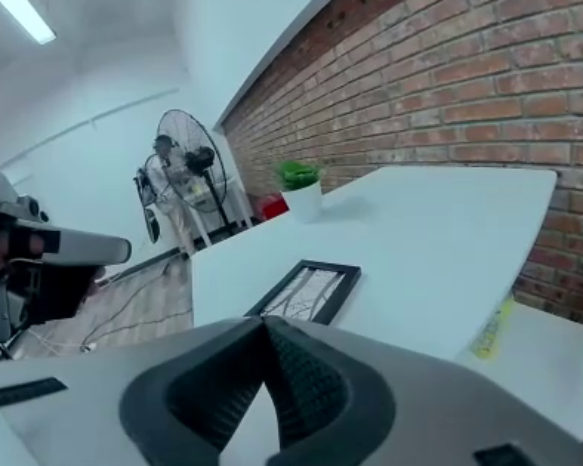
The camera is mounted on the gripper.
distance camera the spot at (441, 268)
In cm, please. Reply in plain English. Looks like 29.5 cm.
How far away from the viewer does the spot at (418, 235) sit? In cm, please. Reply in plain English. Close to 38.5 cm.
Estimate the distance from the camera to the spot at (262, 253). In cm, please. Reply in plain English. The depth is 52.1 cm.
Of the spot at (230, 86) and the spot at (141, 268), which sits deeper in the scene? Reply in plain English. The spot at (141, 268) is further.
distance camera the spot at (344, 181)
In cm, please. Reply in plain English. 115.7 cm from the camera.
